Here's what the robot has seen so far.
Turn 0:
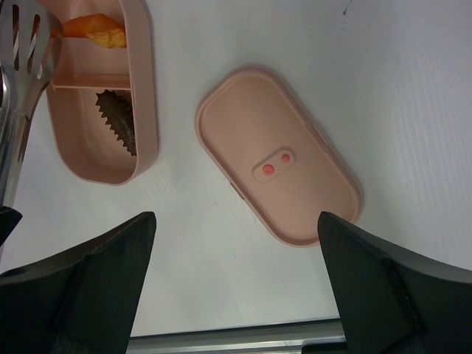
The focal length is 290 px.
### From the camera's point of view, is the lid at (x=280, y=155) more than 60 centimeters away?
No

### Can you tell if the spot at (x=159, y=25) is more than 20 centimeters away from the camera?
Yes

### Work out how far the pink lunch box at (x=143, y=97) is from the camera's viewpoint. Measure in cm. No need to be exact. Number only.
27

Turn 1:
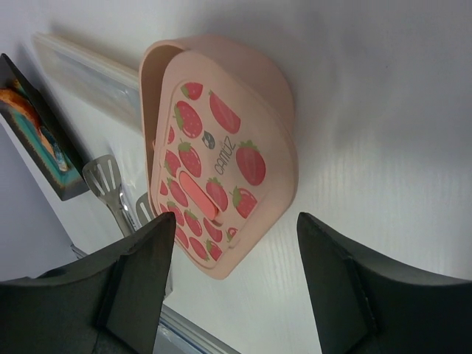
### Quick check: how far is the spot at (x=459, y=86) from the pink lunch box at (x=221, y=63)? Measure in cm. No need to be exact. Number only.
11

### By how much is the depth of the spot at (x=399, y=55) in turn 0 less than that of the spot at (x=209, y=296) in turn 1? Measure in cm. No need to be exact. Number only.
17

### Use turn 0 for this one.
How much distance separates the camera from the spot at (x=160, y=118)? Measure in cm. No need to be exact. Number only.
30

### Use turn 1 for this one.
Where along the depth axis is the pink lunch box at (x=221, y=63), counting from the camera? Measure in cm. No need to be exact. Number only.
13

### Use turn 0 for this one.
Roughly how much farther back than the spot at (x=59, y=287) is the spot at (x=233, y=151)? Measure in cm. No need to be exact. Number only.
22

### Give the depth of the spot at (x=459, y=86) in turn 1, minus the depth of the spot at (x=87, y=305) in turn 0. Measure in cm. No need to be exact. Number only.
4

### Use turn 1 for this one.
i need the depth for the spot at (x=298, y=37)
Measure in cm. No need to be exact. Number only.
16

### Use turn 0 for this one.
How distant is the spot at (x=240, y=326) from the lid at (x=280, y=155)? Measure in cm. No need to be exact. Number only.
24

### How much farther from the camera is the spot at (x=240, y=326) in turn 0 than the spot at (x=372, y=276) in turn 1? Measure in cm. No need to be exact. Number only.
31

